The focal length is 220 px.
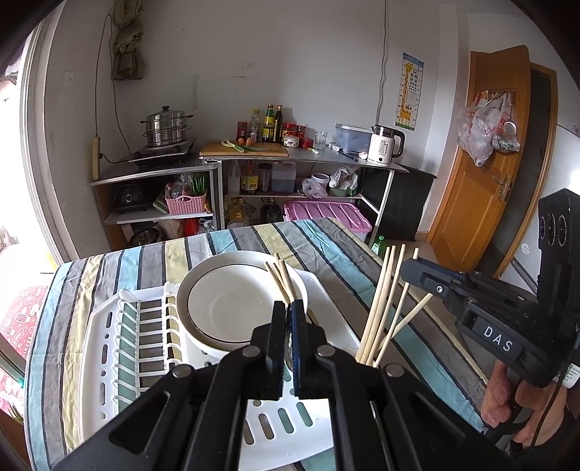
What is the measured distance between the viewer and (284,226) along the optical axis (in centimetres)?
52.9

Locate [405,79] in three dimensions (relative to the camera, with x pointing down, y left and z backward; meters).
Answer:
(-1.354, -0.945, -1.199)

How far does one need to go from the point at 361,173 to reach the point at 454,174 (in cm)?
93.8

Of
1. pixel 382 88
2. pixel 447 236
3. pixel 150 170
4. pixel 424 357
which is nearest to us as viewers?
pixel 424 357

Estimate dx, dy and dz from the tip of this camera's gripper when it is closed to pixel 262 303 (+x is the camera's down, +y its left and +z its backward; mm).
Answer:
(35, 31, -150)

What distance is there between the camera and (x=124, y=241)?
1186mm

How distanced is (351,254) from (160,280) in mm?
382

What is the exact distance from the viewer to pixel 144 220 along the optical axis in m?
1.04

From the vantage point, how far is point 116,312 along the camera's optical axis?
0.27m

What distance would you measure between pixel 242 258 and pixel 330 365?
24.5 centimetres

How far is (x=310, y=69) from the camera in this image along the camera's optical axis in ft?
3.69

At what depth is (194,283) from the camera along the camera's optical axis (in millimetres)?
258

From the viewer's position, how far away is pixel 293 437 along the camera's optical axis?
0.572ft

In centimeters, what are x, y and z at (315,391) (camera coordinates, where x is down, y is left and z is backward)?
(5.0, -1.0, -6.6)

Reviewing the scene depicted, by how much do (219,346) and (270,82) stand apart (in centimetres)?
150.6

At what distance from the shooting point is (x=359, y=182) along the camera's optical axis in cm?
156.7

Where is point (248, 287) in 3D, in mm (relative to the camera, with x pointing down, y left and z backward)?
(50, 51, -289)

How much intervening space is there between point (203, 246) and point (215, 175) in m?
0.70

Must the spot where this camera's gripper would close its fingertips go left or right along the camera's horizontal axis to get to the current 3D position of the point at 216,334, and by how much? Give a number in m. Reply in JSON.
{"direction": "left", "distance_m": 0.073}

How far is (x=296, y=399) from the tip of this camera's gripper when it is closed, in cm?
16.4

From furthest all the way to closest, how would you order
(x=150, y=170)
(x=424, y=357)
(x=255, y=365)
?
(x=150, y=170), (x=424, y=357), (x=255, y=365)

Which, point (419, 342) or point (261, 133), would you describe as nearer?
point (419, 342)

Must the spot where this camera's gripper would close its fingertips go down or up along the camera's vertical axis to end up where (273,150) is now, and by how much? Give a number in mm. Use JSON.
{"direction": "up", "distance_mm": 540}

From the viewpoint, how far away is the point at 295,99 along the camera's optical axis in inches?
48.73

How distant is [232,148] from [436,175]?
1.68m

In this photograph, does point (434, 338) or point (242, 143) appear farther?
point (242, 143)

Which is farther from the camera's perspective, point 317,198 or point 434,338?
point 317,198
